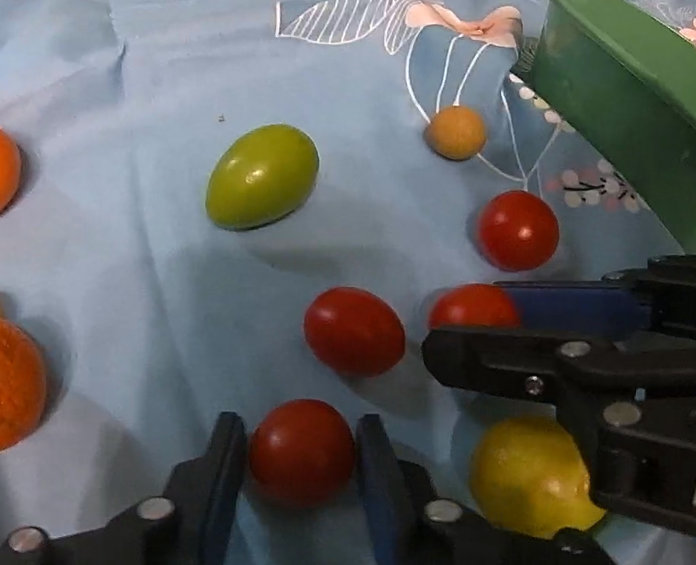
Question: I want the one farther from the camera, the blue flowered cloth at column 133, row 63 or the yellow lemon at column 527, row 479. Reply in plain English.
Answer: That would be the blue flowered cloth.

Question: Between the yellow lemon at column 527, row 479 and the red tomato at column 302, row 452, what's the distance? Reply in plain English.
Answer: Roughly 5.7 cm.

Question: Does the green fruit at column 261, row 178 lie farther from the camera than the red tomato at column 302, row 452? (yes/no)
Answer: yes

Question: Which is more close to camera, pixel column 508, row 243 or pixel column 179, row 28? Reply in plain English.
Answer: Pixel column 508, row 243 is closest.

